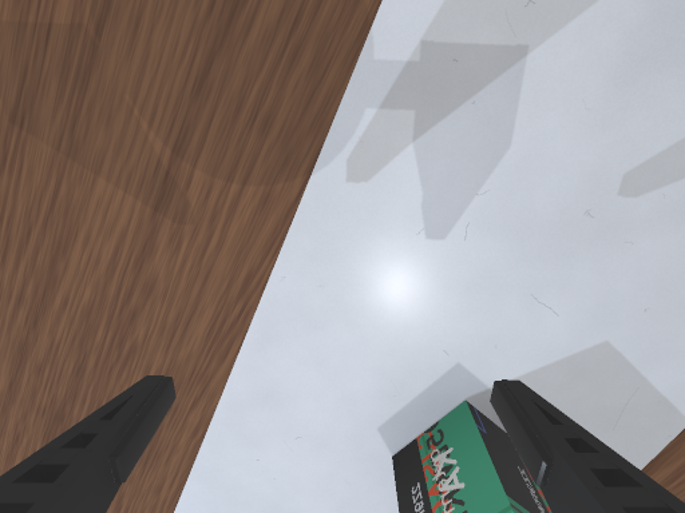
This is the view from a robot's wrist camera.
Looking at point [575, 318] and point [320, 488], the camera sits closer to point [575, 318].
Seen from the camera, point [613, 64] lies at a depth of 11.3 centimeters.
The estimated depth of point [8, 198] from the camera is 13.5 centimeters.
Of point [601, 32] and point [91, 265], nearest the camera position is point [601, 32].
The estimated depth of point [337, 339] from the camera is 15.1 centimeters.
The Euclidean distance from point [613, 64] to point [337, 339] measures 14.0 centimeters.
